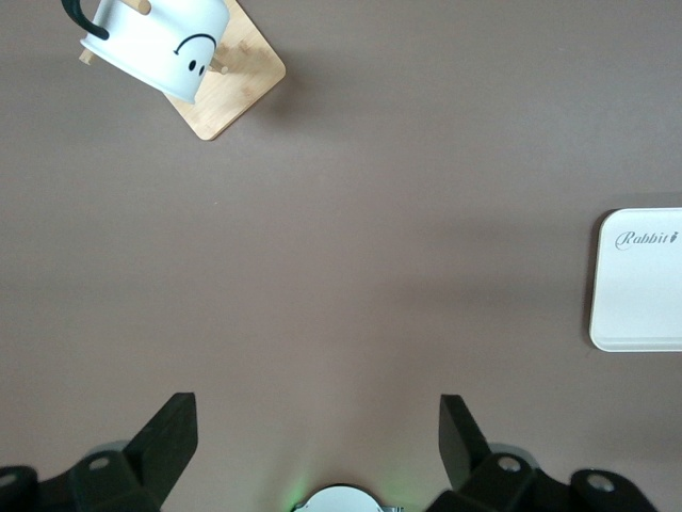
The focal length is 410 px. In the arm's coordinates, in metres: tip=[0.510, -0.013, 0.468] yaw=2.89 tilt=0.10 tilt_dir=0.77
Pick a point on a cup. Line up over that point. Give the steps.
Cup: at (160, 44)
Going straight down, the gripper lands at: (354, 247)
Offset right in the picture ≈ -0.138 m
Offset up in the picture ≈ 0.202 m
Picture right, in the arm's axes = (cos(yaw), sin(yaw)) = (cos(2.89), sin(2.89)) = (-0.969, 0.249)
Picture up, in the arm's axes = (-sin(yaw), cos(yaw)) = (-0.249, -0.969)
Move = offset right × picture right + offset up × picture up = -0.138 × (-0.969, 0.249) + 0.202 × (-0.249, -0.969) = (0.083, -0.230) m
Goal = tip + move = (0.510, -0.013) + (0.083, -0.230) = (0.593, -0.243) m
Distance to move = √(0.083² + (-0.230)²) = 0.245 m
Already lined up (within 0.02 m)? 0.245 ≥ 0.02, so no
